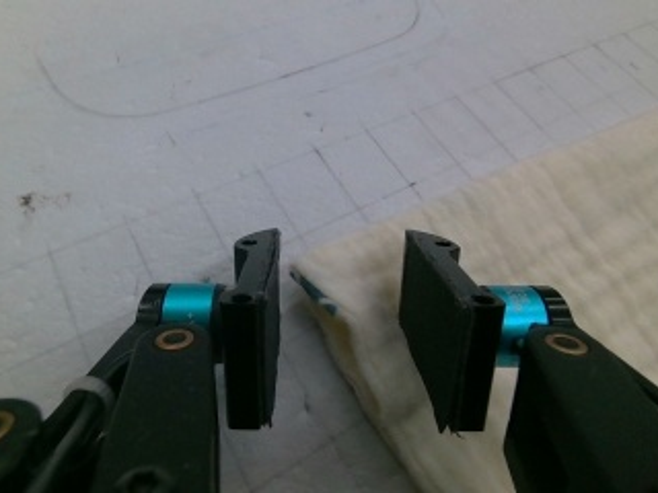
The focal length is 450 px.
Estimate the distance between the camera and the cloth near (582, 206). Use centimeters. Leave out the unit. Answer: 14.6
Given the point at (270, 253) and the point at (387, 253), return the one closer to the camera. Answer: point at (270, 253)
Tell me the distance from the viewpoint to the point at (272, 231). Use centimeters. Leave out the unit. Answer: 9.6
